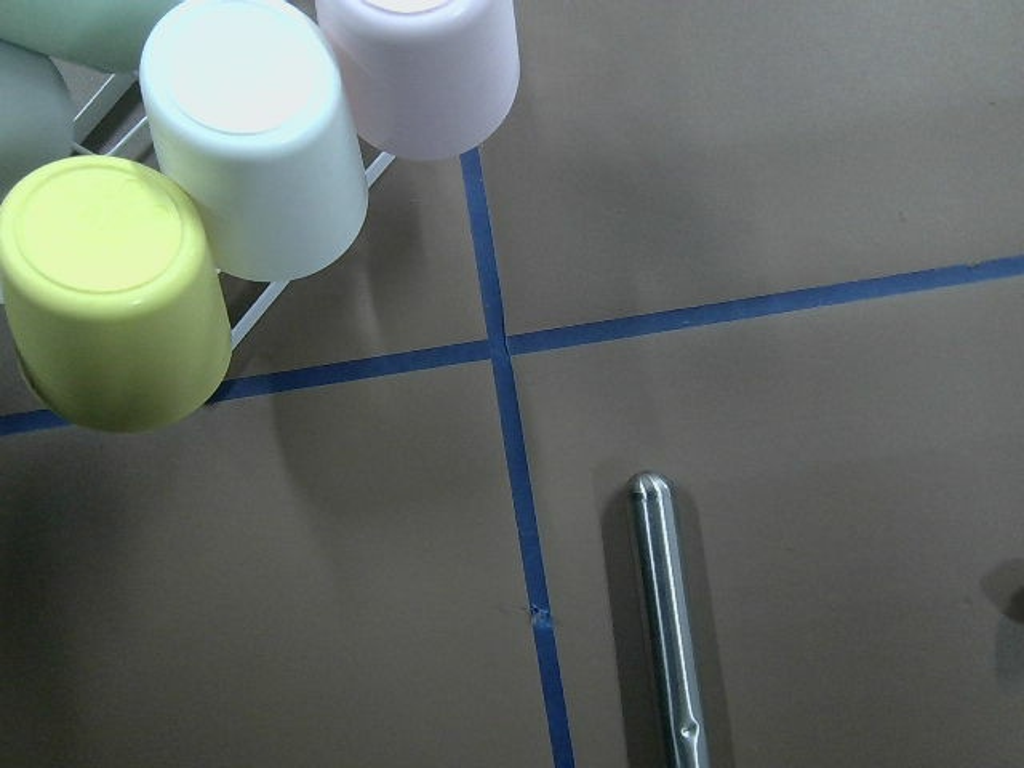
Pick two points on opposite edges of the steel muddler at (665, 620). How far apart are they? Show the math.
True span ≈ 1.9 cm
Endpoints: (649, 623), (689, 618)
Apparent span = sqrt((689 - 649)^2 + (623 - 618)^2) = 40 px
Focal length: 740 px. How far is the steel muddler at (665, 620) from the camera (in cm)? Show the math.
Depth = focal length * true span / apparent span = 740 * 1.9 / 40 = 35.1 cm
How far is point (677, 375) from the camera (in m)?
0.365
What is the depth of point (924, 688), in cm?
36.1
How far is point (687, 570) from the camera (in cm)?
36.2
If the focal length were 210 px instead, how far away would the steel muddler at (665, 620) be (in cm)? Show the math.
Depth = focal length * true span / apparent span = 210 * 1.9 / 40 = 10.0 cm
